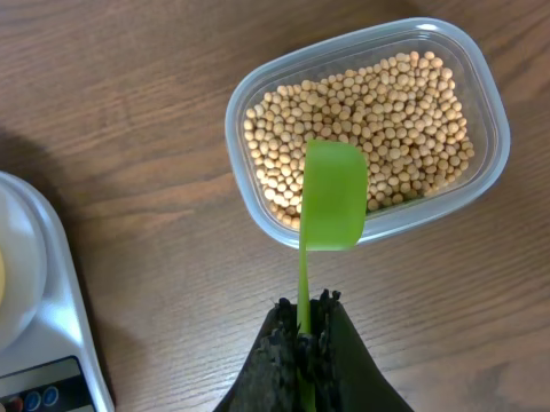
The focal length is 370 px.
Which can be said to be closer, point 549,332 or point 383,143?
point 383,143

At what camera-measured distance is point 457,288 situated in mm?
271

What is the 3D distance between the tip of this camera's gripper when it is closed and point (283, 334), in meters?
0.014

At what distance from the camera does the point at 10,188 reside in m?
0.282

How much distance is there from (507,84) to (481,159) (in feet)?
0.357

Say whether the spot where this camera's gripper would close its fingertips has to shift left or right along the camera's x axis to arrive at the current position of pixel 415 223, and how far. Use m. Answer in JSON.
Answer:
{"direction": "right", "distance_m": 0.077}

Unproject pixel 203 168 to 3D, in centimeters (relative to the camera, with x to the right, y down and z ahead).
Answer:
(-5.6, -3.0, 29.8)

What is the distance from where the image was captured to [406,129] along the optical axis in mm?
233

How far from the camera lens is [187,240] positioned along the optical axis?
0.970 feet

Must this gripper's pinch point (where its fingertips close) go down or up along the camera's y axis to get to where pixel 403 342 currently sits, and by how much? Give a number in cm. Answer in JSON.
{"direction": "down", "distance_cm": 6.8}

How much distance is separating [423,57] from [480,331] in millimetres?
200

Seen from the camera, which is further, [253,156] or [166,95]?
[166,95]

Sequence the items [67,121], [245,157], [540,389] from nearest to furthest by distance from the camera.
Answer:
1. [245,157]
2. [540,389]
3. [67,121]

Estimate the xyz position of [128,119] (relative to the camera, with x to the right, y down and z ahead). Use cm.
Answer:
(-11.8, -7.0, 30.8)

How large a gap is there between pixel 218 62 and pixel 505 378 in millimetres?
328

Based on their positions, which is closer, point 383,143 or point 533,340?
point 383,143

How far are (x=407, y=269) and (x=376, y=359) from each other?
7.1 cm

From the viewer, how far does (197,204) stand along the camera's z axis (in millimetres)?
297

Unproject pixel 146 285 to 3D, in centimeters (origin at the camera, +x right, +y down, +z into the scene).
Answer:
(-10.0, 6.2, 29.7)

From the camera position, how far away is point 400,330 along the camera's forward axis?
0.898ft

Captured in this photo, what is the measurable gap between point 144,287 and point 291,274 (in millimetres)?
115

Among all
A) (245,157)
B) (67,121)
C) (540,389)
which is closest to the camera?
(245,157)

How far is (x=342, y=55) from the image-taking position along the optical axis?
0.231 metres

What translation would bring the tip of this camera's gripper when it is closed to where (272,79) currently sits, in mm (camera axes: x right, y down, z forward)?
(-7, -113, 135)

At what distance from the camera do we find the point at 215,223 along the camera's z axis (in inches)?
11.58

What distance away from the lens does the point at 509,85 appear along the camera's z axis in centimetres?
27.7

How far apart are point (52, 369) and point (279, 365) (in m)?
0.278
